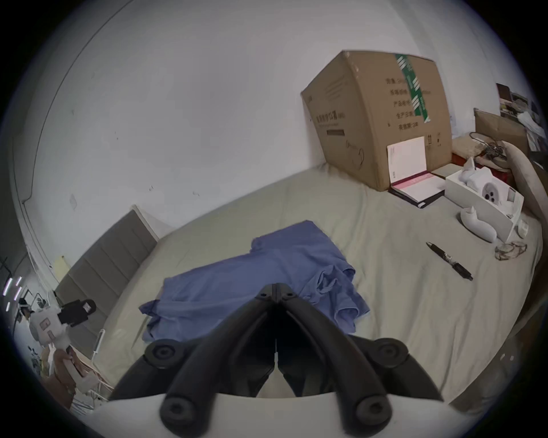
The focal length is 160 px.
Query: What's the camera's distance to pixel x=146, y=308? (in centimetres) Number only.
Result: 37.5
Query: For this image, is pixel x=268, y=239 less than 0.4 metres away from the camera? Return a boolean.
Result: False
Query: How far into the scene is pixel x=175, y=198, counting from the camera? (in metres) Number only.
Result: 1.072
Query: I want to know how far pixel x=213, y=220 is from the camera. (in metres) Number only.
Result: 0.925
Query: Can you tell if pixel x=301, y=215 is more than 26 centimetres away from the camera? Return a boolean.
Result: True
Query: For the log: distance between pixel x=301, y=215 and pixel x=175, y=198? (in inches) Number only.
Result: 38.7
